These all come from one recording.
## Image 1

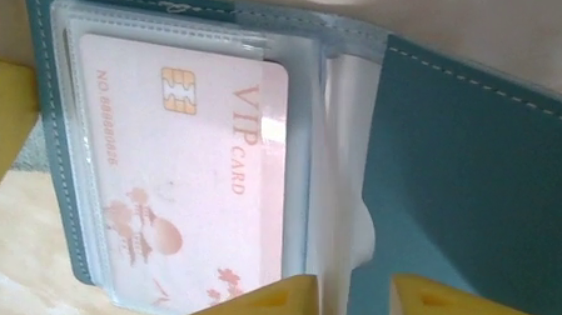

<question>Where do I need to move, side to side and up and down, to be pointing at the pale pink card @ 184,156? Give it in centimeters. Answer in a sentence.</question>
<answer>The end effector points straight at the pale pink card @ 184,156 after shifting 4.3 cm left and 0.7 cm up.</answer>
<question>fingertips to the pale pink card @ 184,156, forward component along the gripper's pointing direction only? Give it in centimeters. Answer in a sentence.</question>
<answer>For the fingertips to be even with the pale pink card @ 184,156, the arm must advance 4.0 cm.</answer>
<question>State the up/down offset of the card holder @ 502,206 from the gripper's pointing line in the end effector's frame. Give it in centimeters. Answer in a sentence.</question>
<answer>To line the gripper up with the card holder @ 502,206 in its own frame, it must move 1.7 cm up.</answer>
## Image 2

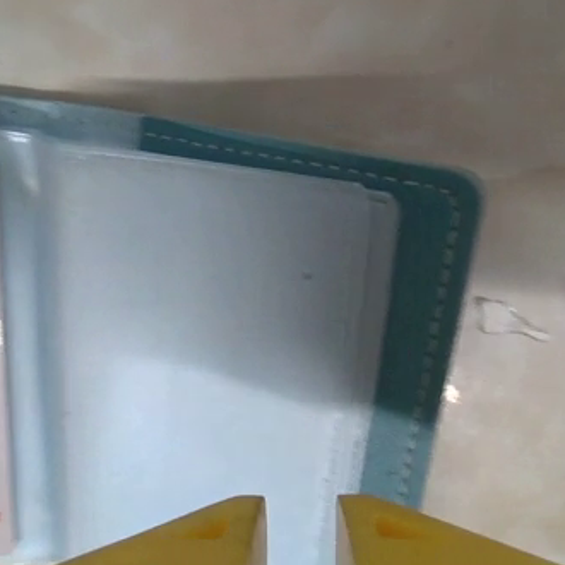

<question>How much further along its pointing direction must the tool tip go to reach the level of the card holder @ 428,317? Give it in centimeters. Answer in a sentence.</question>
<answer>The forward offset of the card holder @ 428,317 from the gripper's fingertips along the approach axis is 4.5 cm.</answer>
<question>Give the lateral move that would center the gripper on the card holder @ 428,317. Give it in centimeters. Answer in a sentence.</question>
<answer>The lateral shift required before the jaws line up with the card holder @ 428,317 is 2.5 cm right.</answer>
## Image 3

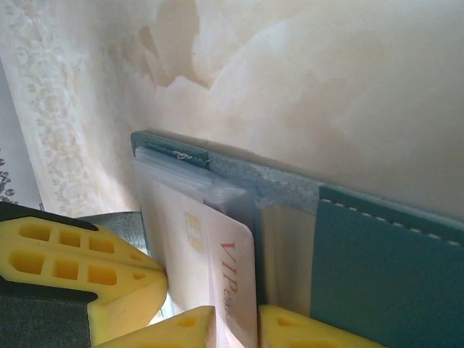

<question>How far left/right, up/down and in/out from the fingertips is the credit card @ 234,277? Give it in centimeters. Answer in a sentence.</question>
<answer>In the end effector's own frame, reaching the credit card @ 234,277 takes a move of 0.1 cm left, 1.5 cm up and 0.1 cm forward.</answer>
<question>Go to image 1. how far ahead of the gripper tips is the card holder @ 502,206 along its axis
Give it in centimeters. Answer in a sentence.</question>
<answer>Looking down the gripper's axis, the fingertips are behind the card holder @ 502,206 by 0.5 cm.</answer>
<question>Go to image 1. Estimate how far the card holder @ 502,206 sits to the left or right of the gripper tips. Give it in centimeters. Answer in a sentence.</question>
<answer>The arm's lateral step to align the jaws with the card holder @ 502,206 is 2.7 cm right.</answer>
